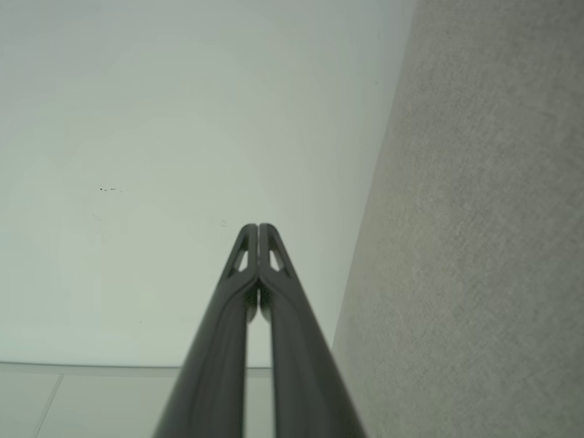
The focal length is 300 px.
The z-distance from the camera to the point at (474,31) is 8.3 in.
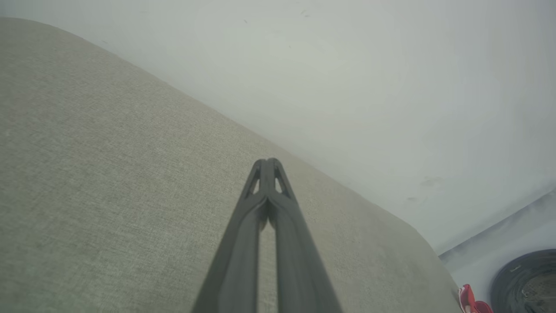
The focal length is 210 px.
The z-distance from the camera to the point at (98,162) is 7.8 in.
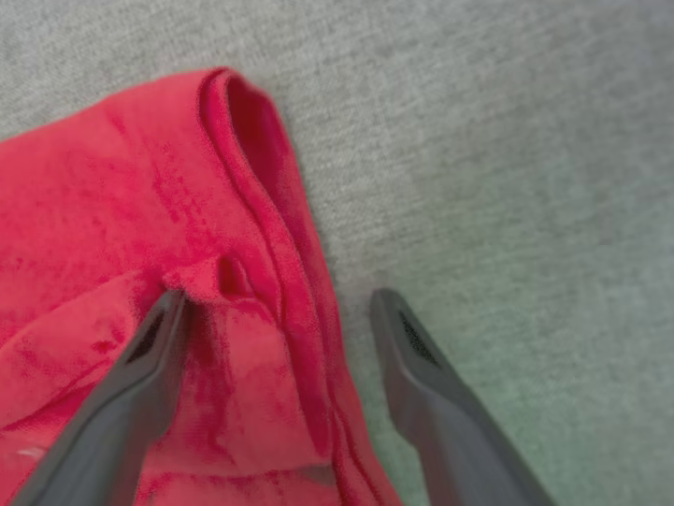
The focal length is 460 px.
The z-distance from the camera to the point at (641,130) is 3.7 in.
